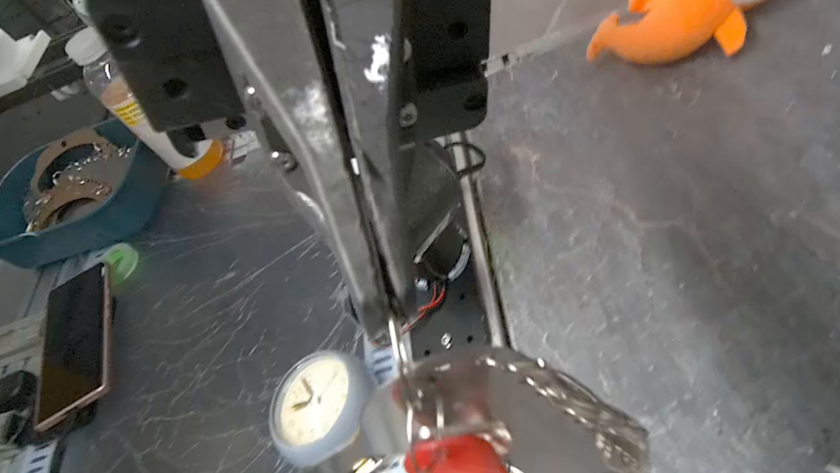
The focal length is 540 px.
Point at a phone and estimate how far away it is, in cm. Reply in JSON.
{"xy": [77, 353], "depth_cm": 56.2}
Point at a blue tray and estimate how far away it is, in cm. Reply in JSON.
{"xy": [1, 238], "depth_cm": 70.1}
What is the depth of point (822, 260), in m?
0.433
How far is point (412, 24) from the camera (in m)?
0.152
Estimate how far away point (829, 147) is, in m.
0.487
